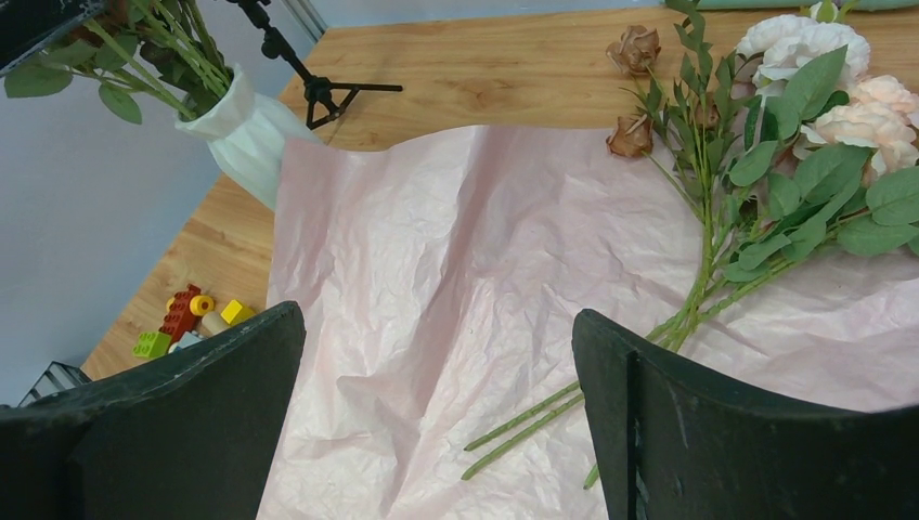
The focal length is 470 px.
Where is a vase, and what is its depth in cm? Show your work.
Position in the image: (250, 124)
Opposite edges: (222, 169), (282, 104)
Apparent size = √((282 - 222)² + (169 - 104)²) = 88 px
True size ≈ 7.5 cm
Distance = focal length × true size / apparent size = 470 × 7.5 / 88 = 40.1 cm
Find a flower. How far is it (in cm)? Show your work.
Position in the image: (633, 53)
Opposite edges: (623, 35), (653, 65)
Apparent size = √((653 - 623)² + (65 - 35)²) = 42 px
True size ≈ 4.4 cm
Distance = focal length × true size / apparent size = 470 × 4.4 / 42 = 49.2 cm
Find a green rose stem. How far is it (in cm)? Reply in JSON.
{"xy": [157, 91], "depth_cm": 34.1}
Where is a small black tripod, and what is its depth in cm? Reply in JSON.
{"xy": [275, 48], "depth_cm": 59.1}
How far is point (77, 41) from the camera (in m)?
0.295
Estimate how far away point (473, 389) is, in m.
0.406
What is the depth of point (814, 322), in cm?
32.8
